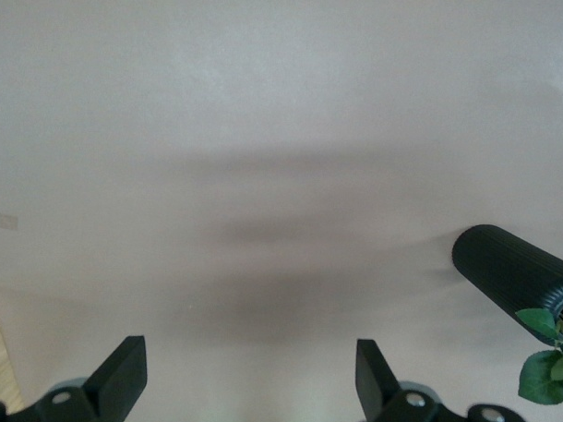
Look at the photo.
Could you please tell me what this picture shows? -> It shows a pale, smooth surface with a dark cylindrical object and some green leaves at the right, and two black gripper fingers at the bottom edge.
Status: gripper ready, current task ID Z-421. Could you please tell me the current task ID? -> Z-421
Compute the depth of the black cylinder at 509,271 in camera coordinates. Don't use digits. -> eighteen inches
hey which is further back, the surface at 199,397 or the surface at 135,203 -> the surface at 199,397
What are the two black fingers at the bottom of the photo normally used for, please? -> Gripping and picking up objects.
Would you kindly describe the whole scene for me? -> The camera looks at a mostly bare, pale surface with soft shadows and glossy reflections across it. A black cylindrical object lies at the right edge, with green leaves next to its lower end. Two black gripper fingers reach in from the bottom, and a small patch of wood-coloured material shows at the lower left.
